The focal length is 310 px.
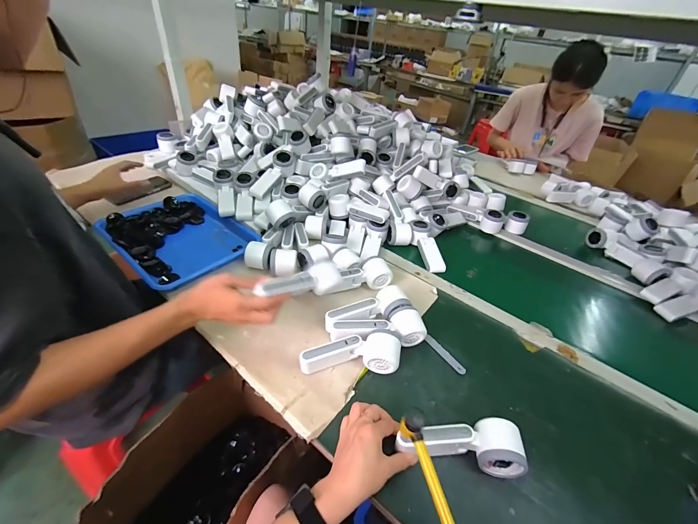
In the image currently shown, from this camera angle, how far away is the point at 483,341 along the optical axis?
58.7 cm

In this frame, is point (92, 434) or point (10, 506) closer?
point (92, 434)

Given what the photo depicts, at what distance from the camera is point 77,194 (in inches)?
28.50

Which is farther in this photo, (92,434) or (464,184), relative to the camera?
(464,184)

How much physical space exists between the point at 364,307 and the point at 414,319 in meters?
0.093

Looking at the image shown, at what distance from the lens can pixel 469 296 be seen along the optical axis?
2.220ft

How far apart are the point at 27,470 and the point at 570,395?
1.461 m

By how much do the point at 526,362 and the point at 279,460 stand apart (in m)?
0.540

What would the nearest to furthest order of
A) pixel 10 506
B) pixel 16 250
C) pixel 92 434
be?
pixel 16 250 < pixel 92 434 < pixel 10 506

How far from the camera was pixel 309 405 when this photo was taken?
1.516ft

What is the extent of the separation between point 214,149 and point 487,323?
937 millimetres

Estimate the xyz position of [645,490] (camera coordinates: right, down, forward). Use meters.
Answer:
(0.408, 0.315, 0.422)

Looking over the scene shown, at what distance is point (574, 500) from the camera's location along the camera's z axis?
0.408m

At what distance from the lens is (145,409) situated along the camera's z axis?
618mm

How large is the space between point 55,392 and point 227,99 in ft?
3.178

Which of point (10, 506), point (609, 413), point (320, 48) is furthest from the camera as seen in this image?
point (320, 48)

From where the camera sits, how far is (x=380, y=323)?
1.775 feet

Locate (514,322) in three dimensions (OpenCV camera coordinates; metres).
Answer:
(0.337, 0.124, 0.625)

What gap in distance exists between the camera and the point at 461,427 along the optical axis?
1.370ft

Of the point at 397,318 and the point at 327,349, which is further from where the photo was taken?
the point at 397,318

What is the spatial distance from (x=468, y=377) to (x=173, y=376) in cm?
60.6

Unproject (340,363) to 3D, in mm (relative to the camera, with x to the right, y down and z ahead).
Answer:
(-15, 171, 516)

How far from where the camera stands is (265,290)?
473 millimetres
